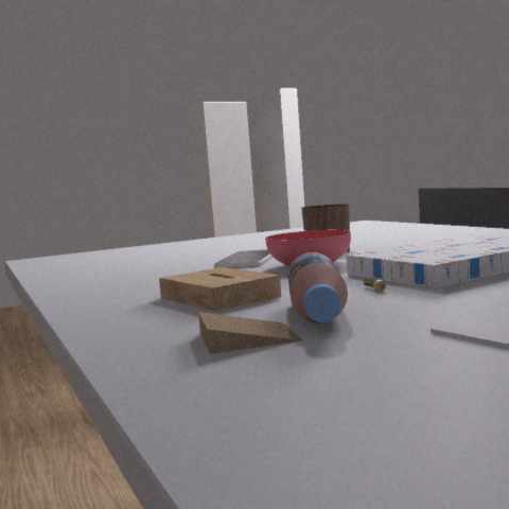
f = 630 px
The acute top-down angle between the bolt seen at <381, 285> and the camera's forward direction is 18°.
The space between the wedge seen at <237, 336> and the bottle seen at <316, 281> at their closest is 1.4 centimeters.
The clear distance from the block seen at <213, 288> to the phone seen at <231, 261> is 14.7 centimeters.
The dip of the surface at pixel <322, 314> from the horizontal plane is 90°.
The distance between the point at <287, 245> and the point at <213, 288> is 22.7 centimeters.
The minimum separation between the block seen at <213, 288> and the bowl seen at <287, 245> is 10.4 centimeters.
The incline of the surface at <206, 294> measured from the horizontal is 90°.
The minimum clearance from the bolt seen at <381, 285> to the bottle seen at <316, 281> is 4.9 centimeters.
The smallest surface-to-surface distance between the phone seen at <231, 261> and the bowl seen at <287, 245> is 2.8 centimeters.
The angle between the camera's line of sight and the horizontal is 7°.
